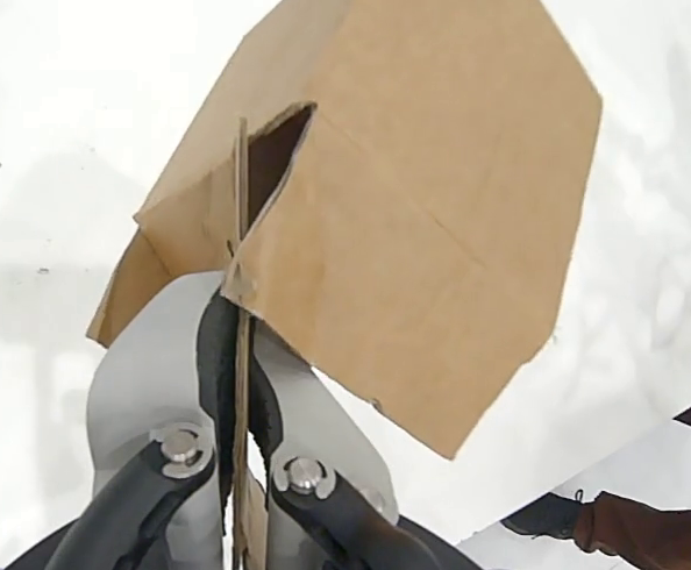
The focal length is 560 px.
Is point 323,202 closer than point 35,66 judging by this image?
Yes

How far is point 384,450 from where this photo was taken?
32.2 centimetres

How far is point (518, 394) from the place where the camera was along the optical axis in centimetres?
37.9

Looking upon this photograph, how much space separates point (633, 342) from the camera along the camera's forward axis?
1.459 ft

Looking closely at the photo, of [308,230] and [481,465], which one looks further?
[481,465]

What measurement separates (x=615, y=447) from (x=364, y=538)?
0.40 meters

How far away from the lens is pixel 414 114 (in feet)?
0.36

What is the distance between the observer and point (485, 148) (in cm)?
12.0

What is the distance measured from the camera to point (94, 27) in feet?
0.88

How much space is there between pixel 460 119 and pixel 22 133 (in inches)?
8.48

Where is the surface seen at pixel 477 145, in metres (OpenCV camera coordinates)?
(0.026, -0.027, 0.119)

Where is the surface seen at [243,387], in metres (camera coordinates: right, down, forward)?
(-0.020, 0.020, 0.107)

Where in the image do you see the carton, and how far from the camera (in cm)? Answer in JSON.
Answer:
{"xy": [415, 190], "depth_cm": 10.9}

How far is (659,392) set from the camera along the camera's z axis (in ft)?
1.49

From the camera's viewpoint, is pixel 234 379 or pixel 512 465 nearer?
pixel 234 379

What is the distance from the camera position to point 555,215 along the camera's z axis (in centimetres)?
13.4

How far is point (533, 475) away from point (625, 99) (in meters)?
0.30

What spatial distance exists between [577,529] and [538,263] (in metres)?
1.25
